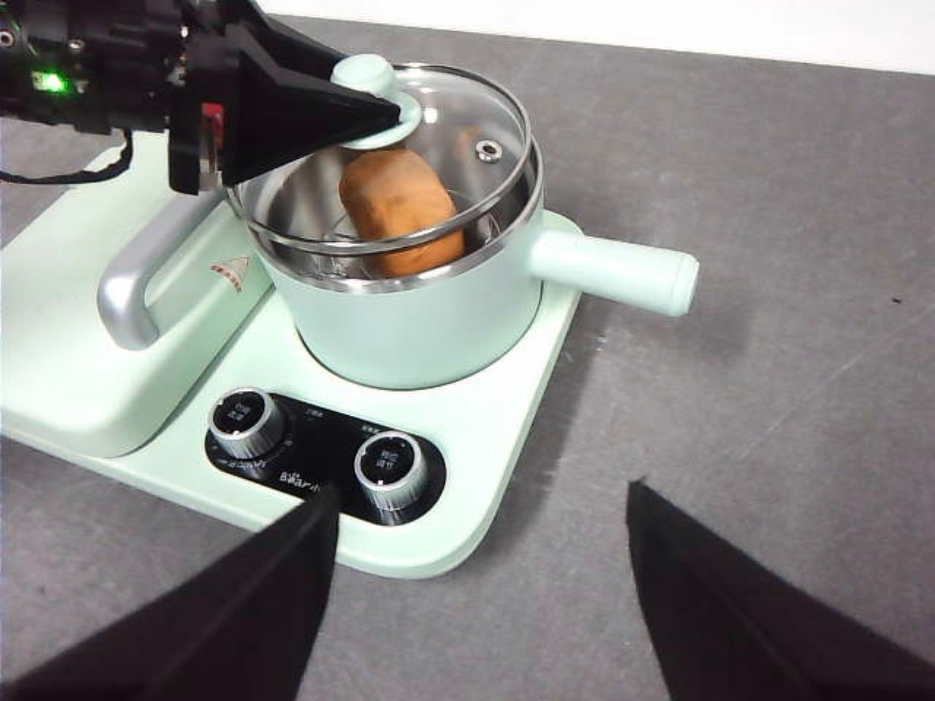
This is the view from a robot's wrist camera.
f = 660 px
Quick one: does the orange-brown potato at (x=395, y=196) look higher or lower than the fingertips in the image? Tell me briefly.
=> The orange-brown potato at (x=395, y=196) is higher in the image.
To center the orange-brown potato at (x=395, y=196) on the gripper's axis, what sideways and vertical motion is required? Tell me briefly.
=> Shift it 1.7in left and 0.9in up.
